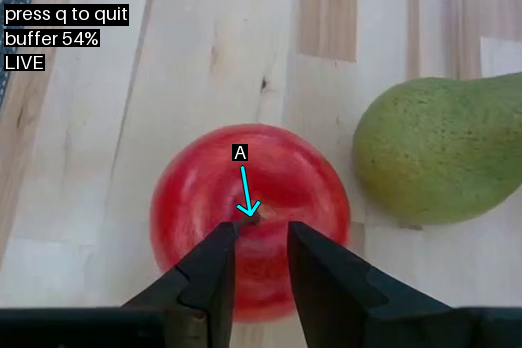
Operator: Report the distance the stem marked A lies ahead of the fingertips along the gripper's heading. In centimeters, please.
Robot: 2.0
